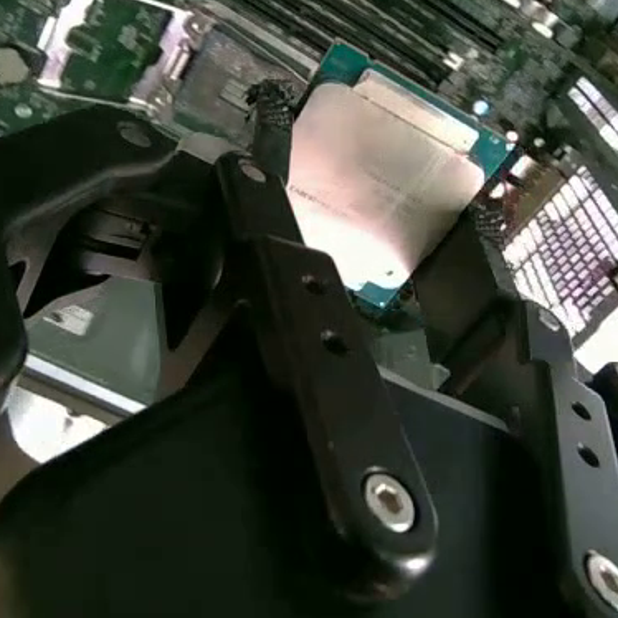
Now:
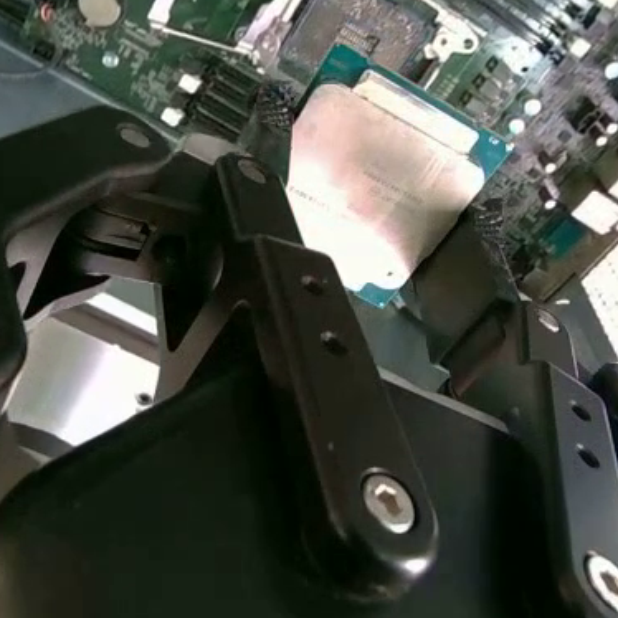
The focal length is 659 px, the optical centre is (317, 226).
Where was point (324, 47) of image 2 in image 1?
[213, 99]
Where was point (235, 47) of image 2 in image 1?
[127, 103]
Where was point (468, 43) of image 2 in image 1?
hidden
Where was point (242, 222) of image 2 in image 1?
on the gripper
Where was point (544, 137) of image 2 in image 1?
hidden
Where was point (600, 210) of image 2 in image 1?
hidden
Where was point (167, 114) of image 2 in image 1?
hidden
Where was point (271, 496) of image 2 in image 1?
on the gripper
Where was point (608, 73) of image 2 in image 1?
hidden
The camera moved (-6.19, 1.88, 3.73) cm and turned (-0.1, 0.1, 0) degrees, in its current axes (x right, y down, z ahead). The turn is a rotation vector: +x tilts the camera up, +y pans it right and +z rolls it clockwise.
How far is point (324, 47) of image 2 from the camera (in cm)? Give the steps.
Match in image 1: (213, 99)
Lens distortion: small
Without the rotation = (213, 99) rotated by (0.1, -0.1, 0) degrees = (212, 98)
Shift in x = 212 − 324 = -112 px
Pixels from centre = 212 − 317 = -105 px
Depth = (focal length × move right − pixels from centre × move ahead) ÷ shift = (659 × (-6.19) − (-105) × 3.73) ÷ (-112) = (-4079.21 − (-391.65)) ÷ (-112) = -3687.56 ÷ (-112) = 32.9 cm
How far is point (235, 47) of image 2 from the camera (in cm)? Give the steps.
Match in image 1: (127, 103)
Lens distortion: small
Without the rotation = (127, 103) rotated by (0.1, -0.1, 0) degrees = (126, 102)
Shift in x = 126 − 235 = -109 px
Pixels from centre = 126 − 317 = -191 px
Depth = (focal length × move right − pixels from centre × move ahead) ÷ shift = (659 × (-6.19) − (-191) × 3.73) ÷ (-109) = (-4079.21 − (-712.43)) ÷ (-109) = -3366.78 ÷ (-109) = 30.9 cm
